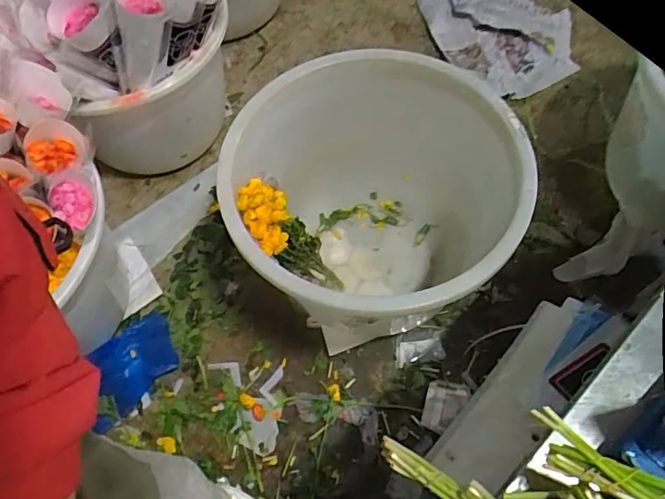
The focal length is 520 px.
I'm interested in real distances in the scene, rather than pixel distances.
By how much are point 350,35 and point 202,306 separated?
108.3 cm

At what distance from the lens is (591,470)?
1.135 ft

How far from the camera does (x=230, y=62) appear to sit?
1.735 m

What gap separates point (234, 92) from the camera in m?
1.666

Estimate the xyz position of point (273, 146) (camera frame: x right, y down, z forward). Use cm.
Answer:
(-14.7, -25.4, 127.8)

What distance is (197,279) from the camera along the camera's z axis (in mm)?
1355

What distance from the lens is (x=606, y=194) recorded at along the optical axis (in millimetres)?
1394

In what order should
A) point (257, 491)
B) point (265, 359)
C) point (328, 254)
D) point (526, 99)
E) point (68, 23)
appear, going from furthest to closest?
1. point (526, 99)
2. point (328, 254)
3. point (265, 359)
4. point (257, 491)
5. point (68, 23)

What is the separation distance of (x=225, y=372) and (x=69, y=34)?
787mm

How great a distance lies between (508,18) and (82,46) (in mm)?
1316

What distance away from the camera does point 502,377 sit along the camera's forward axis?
0.905 m

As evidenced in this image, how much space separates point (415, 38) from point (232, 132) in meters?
1.012

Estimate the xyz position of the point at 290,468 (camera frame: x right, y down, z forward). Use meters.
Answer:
(-0.092, 0.482, 1.141)

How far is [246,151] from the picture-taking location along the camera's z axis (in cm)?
127.8

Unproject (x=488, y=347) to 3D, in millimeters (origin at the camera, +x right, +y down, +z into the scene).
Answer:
(364, 228, 1207)

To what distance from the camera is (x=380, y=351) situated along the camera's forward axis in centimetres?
125.5

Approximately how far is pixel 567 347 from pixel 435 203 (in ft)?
1.921

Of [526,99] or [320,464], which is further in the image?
[526,99]

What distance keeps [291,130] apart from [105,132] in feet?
1.426

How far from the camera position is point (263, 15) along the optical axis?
1780 mm

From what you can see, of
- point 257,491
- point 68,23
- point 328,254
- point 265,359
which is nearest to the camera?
point 68,23

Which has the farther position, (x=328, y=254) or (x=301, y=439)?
(x=328, y=254)

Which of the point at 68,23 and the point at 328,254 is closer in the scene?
the point at 68,23
